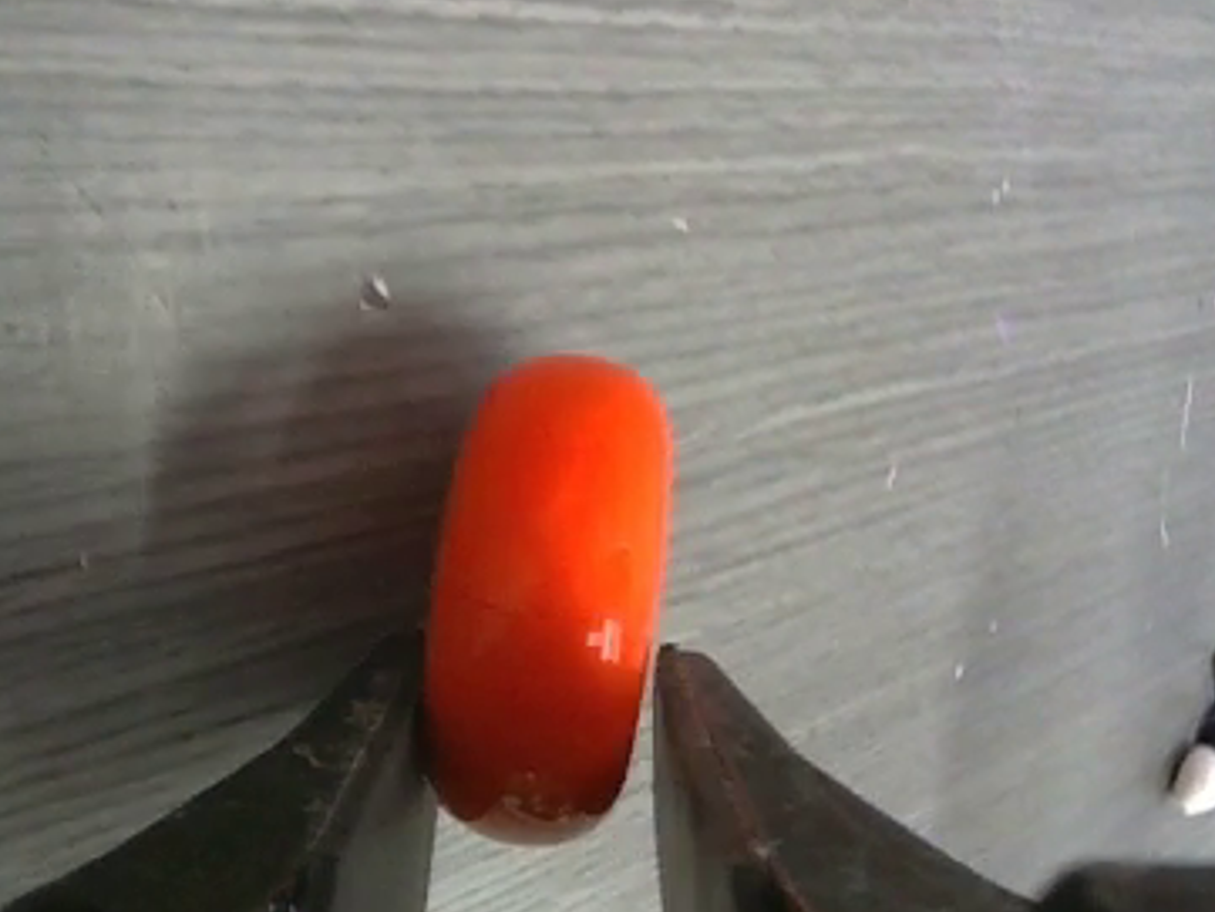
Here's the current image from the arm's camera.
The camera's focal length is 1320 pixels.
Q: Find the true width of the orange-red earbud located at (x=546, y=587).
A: Approx. 21 mm.
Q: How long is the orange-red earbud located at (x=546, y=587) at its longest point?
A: Approx. 48 mm.
